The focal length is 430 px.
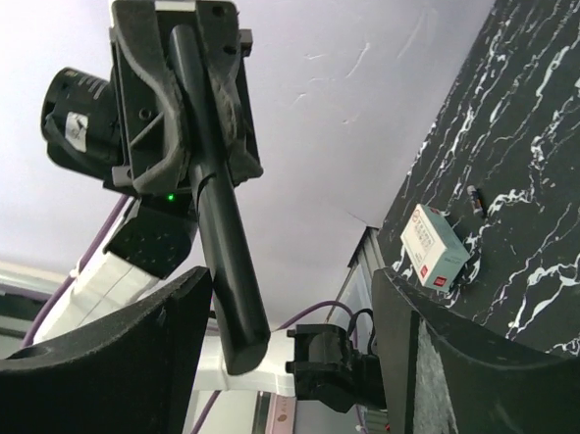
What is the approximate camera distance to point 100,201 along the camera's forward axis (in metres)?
0.75

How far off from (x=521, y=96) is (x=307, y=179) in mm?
360

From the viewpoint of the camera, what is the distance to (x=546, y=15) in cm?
45.6

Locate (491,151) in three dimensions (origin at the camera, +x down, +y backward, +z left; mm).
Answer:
(-77, -486, -235)

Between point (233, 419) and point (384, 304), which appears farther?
point (233, 419)

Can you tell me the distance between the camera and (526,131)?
43.3 cm

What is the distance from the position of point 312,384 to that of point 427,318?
413 millimetres

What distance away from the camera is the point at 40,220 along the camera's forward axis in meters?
0.76

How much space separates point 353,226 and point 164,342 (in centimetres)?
69.3

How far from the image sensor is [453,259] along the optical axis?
466mm

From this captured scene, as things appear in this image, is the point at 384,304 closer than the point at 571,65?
Yes

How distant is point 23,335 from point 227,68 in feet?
11.08

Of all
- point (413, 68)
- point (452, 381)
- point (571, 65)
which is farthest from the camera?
point (413, 68)

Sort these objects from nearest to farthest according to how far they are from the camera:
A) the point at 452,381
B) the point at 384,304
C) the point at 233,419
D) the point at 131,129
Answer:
the point at 452,381 < the point at 384,304 < the point at 131,129 < the point at 233,419

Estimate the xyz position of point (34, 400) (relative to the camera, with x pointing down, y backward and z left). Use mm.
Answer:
(23, -54, 32)

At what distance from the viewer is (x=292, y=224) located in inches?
30.50

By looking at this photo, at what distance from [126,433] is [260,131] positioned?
63.5 centimetres

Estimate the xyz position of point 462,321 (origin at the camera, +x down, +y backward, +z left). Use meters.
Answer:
(0.023, -0.091, -0.038)

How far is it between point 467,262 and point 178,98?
39.8 cm

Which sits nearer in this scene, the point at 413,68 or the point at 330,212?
the point at 413,68

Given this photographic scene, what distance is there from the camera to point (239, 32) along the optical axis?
0.762 feet

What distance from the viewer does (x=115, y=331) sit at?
88 millimetres

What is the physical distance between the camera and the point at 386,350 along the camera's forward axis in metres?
0.12
